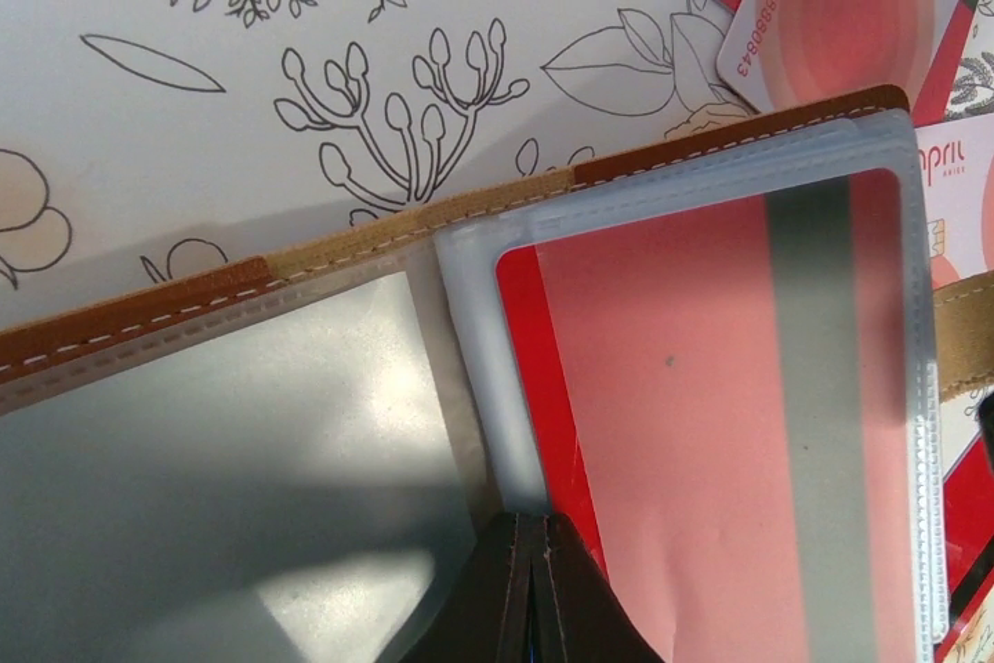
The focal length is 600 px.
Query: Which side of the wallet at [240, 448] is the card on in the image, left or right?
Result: Right
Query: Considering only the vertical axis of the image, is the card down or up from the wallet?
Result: Up
